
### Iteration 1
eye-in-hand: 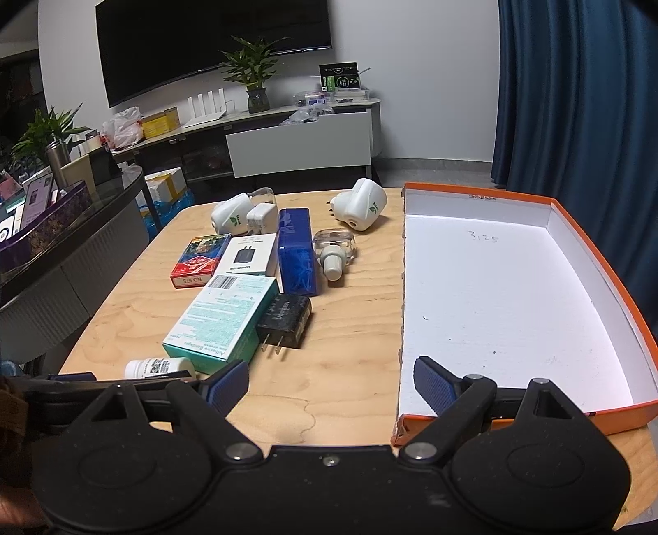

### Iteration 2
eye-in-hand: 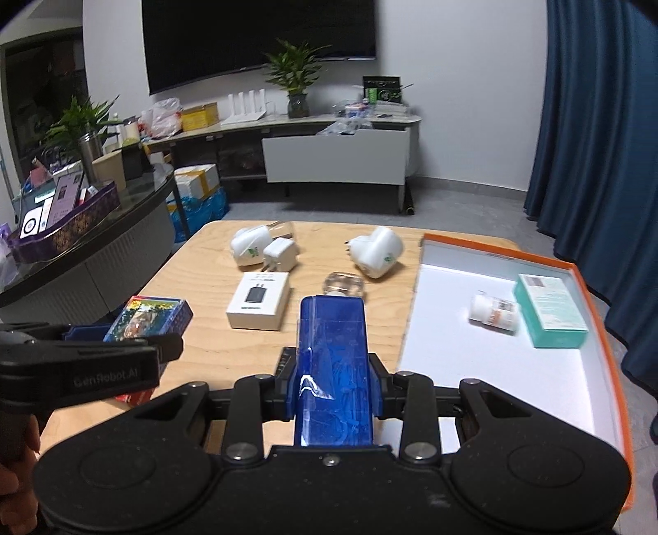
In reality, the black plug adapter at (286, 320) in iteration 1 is 36 mm wide.
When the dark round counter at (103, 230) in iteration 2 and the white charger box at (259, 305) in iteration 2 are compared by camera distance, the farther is the dark round counter.
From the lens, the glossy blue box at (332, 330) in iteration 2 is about 125 mm away.
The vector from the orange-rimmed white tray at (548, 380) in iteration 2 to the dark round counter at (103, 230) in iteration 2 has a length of 692 mm.
